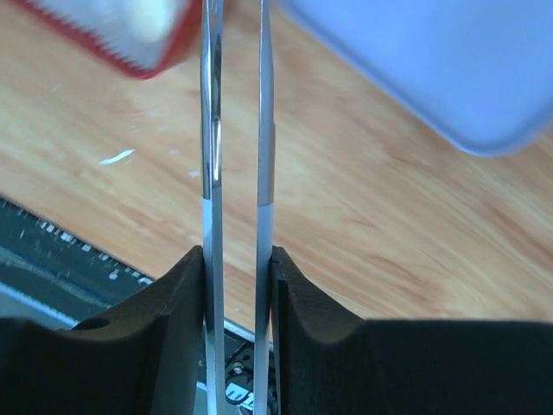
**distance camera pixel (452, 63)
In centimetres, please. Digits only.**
26

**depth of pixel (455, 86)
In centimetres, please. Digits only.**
27

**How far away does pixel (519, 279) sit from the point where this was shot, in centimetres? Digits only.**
36

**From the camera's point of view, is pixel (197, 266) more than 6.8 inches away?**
nope

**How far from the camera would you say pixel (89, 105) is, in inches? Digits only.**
12

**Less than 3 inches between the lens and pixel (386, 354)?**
yep

